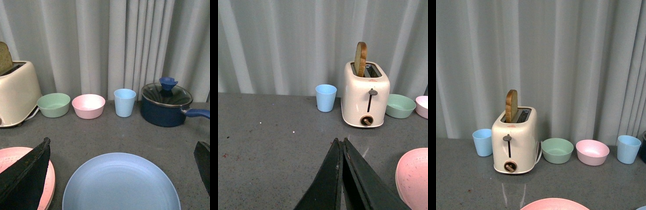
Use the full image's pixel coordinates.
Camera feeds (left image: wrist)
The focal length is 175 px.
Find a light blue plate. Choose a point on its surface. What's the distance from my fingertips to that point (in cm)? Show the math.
Where the fingertips would meet: at (120, 146), depth ≈ 10.0 cm
Light blue plate: at (121, 183), depth ≈ 38.2 cm
Ahead = object depth − fingertip depth = 38.2 − 10.0 = 28.2 cm
Right of the fingertips ≈ 2.3 cm
Down from the fingertips ≈ 14.6 cm
Straight-line distance = √(ahead² + right² + down²) = √(28.2² + 2.3² + 14.6²) = 31.8 cm
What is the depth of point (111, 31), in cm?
57.4
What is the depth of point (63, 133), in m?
0.530
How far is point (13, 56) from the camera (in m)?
0.639
